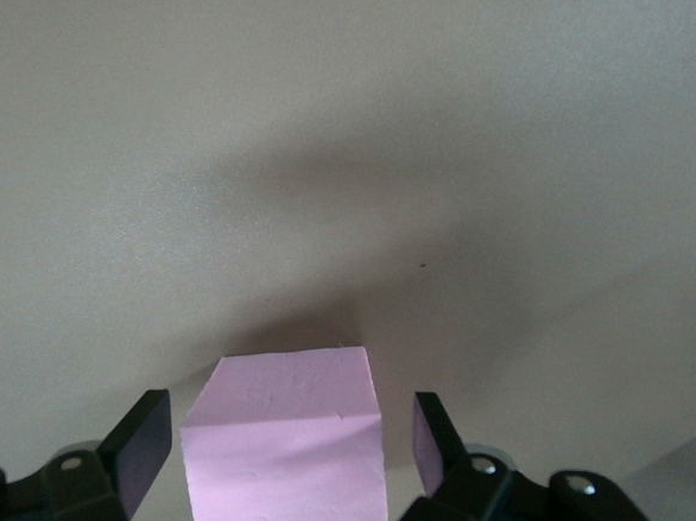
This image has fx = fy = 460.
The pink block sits 2.4 cm from the gripper's fingertips.
